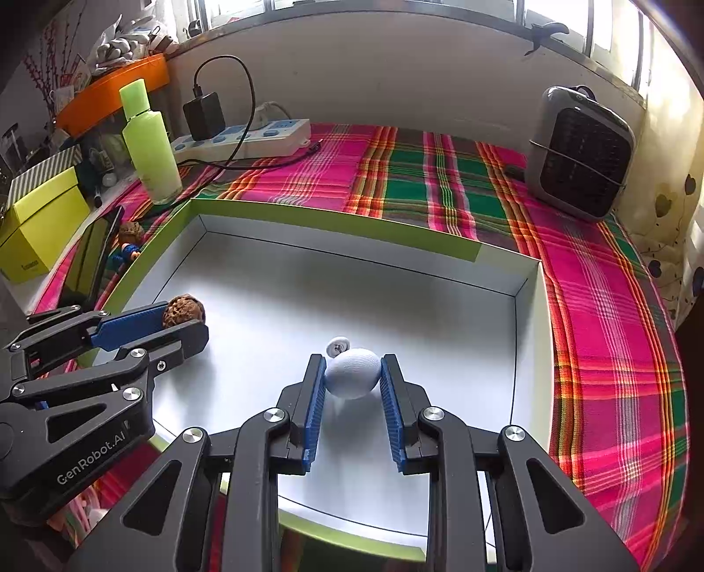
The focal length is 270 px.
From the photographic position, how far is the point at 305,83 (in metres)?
0.358

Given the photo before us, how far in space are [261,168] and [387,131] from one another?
0.186m

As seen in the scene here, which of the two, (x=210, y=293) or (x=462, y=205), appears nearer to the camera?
(x=210, y=293)

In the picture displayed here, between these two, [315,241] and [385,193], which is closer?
[315,241]

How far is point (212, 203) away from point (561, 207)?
32.7cm

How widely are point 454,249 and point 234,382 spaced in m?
0.138

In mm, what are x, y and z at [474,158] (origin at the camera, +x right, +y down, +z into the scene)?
(153, -169, 278)

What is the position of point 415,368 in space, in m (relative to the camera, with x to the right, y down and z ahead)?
(0.033, 0.037, 0.129)

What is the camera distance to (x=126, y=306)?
13.7 cm

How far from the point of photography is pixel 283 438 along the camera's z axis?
0.071 meters

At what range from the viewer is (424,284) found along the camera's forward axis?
0.157m

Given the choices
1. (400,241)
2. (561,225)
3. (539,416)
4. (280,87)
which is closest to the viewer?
(539,416)

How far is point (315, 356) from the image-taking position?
0.383 feet

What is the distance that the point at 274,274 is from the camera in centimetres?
16.8

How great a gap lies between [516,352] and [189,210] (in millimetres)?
240

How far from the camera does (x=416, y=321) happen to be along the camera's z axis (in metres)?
0.144

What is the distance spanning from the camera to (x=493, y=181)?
24.4 cm

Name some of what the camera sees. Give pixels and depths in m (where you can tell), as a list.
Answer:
- small white knob [338, 346]
- walnut [184, 308]: 0.126 m
- yellow box [40, 225]
